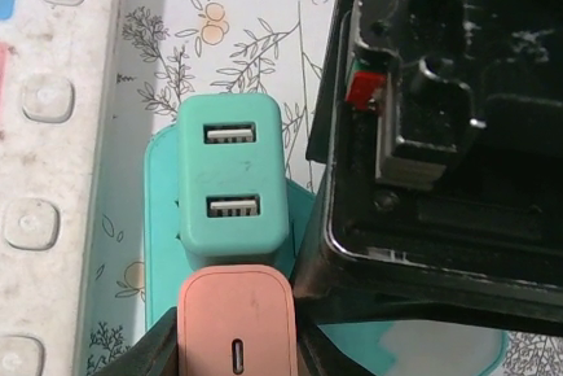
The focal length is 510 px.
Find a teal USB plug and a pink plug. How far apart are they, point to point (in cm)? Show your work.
Teal USB plug: at (233, 180), depth ≈ 11.7 cm
Pink plug: at (240, 357), depth ≈ 11.8 cm
Gap in the image plane ≈ 4.1 cm
Depth gap = 11.8 − 11.7 = 0.1 cm
Distance = √(gap in the image plane² + depth gap²) = √(4.1² + 0.1²) = 4.1 cm
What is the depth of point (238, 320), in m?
0.118
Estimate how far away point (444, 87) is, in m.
0.073
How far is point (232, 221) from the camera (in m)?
0.116
